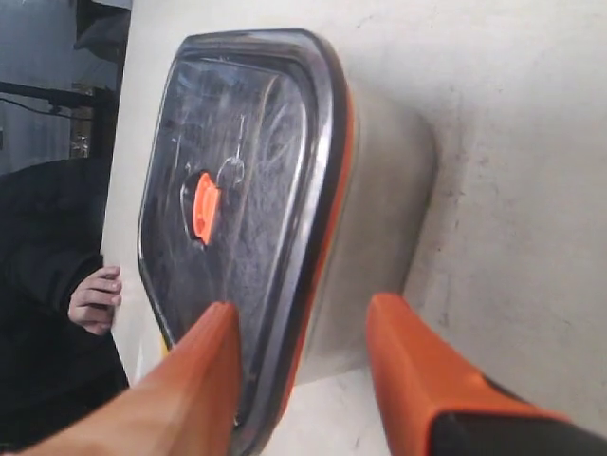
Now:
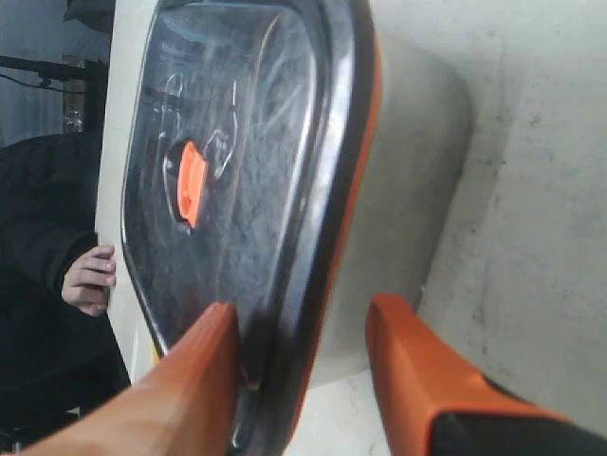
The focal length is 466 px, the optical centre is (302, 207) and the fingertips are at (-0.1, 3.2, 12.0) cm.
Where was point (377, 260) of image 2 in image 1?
[360, 271]
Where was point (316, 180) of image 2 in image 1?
[305, 204]
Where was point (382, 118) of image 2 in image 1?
[360, 158]
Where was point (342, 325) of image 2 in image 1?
[330, 324]
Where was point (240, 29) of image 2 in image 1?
[249, 88]
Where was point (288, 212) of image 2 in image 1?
[284, 229]
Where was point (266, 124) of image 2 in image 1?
[268, 162]
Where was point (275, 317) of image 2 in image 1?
[272, 312]
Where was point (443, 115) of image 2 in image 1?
[412, 154]
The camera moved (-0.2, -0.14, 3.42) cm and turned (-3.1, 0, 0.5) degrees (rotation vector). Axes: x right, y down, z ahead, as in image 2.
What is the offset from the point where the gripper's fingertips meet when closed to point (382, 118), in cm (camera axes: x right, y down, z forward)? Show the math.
Match in image 1: (360, 158)
Lens distortion: small
With the camera's turn undone = (360, 158) rotated by (3.1, 0, -0.5) degrees = (360, 132)
Disparity in x = 360 - 382 = -22 px
Pixels from centre = 360 - 302 = 58 px
Depth = (focal length * move right - pixels from centre * move ahead) / disparity = (466 * (-0.2) - 58 * 3.42) / (-22) = (-93.2 - 198.36) / (-22) = -291.56 / (-22) = 13.3 cm
Right of the camera = (x - centre x) * depth / focal length = (382 - 302) * 13.3 / 466 = 2.3 cm
Down from the camera = (y - centre y) * depth / focal length = (118 - 207) * 13.3 / 466 = -2.5 cm
From the fingertips = (right, down, depth) - fingertips = (2.3, -2.5, 13.3) - (-0.1, 3.2, 12.0) = (2.4, -5.7, 1.3) cm
Between the fingers? no
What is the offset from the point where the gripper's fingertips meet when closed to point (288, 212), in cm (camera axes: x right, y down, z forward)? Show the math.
Match in image 1: (284, 229)
Lens distortion: small
With the camera's turn undone = (284, 229) rotated by (3.1, 0, -0.5) degrees = (284, 204)
Disparity in y = 204 - 212 = -8 px, too small to triangulate
Depth ≈ 11.9 cm
Right of the camera = (x - centre x) * depth / focal length = (288 - 302) * 11.9 / 466 = -0.4 cm
Down from the camera = (y - centre y) * depth / focal length = (212 - 207) * 11.9 / 466 = 0.1 cm
From the fingertips = (right, down, depth) - fingertips = (-0.4, 0.1, 11.9) - (-0.1, 3.2, 12.0) = (-0.3, -3.1, -0.1) cm
Between the fingers? no
